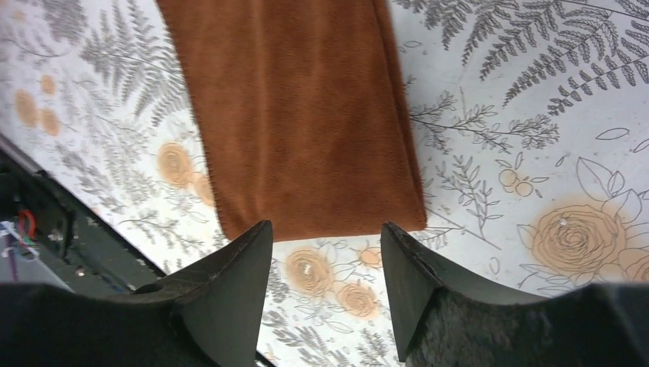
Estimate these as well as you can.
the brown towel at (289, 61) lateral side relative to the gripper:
left
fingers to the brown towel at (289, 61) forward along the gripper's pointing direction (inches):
4.4
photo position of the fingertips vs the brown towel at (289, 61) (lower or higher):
lower
